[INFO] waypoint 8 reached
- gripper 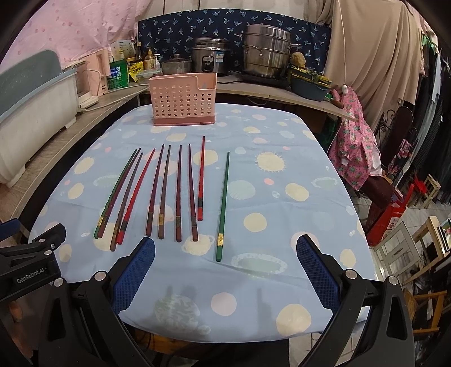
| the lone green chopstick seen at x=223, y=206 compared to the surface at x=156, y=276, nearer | The surface at x=156, y=276. |
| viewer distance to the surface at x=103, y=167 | 334 millimetres. |
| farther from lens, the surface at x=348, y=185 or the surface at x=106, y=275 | The surface at x=348, y=185. |
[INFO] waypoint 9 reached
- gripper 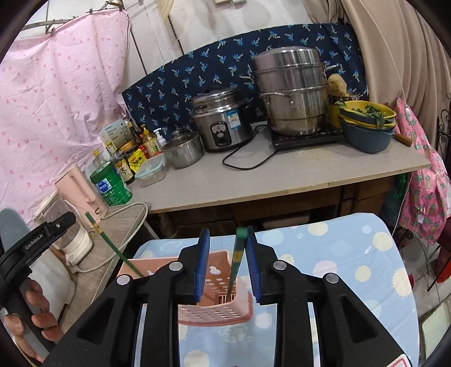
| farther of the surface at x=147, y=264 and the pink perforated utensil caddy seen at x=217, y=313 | The surface at x=147, y=264. |
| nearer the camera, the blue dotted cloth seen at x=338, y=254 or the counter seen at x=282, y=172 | The blue dotted cloth. |
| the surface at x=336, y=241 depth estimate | 305 millimetres. |
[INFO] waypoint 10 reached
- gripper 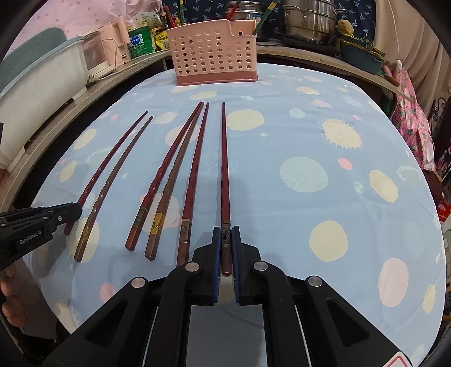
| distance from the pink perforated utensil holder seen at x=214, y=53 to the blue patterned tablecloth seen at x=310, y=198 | 331 millimetres. |
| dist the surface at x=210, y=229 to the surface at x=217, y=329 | 78 millimetres. |
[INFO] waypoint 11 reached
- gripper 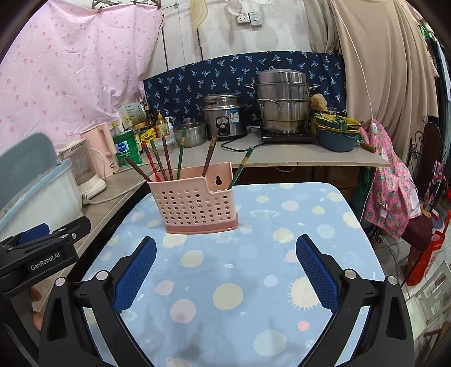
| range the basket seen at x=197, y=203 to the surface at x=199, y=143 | 650 millimetres. |
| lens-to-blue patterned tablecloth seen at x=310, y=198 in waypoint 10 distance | 143 millimetres. |
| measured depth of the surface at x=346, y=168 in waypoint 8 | 899 millimetres. |
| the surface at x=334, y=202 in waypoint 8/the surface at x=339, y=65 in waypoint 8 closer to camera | The surface at x=334, y=202 in waypoint 8. |
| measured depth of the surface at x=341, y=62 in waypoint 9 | 560 millimetres. |
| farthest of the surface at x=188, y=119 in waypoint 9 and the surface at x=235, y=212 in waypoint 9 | The surface at x=188, y=119 in waypoint 9. |
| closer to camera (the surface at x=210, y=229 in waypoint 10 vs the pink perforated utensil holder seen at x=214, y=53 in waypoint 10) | The surface at x=210, y=229 in waypoint 10. |
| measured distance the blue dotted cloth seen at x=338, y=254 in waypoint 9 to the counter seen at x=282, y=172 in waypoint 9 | 302 millimetres. |
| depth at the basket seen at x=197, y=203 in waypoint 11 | 376 millimetres. |
